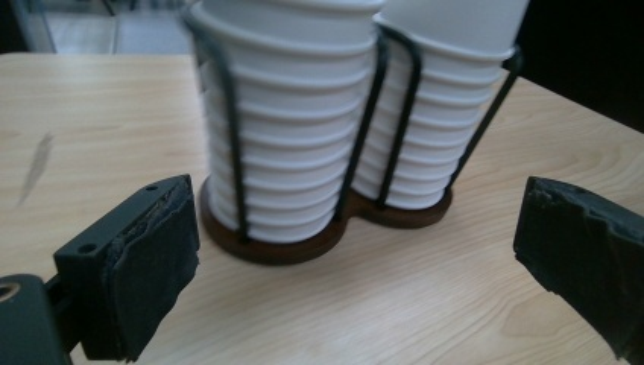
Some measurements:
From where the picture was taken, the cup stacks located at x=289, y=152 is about seventeen centimetres away.
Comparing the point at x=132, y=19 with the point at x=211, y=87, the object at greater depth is the point at x=132, y=19.
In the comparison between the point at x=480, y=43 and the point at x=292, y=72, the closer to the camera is the point at x=292, y=72.
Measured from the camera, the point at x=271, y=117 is fifteen centimetres away.
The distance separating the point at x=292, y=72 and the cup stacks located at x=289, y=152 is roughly four centimetres.
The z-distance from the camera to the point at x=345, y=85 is sixteen centimetres.
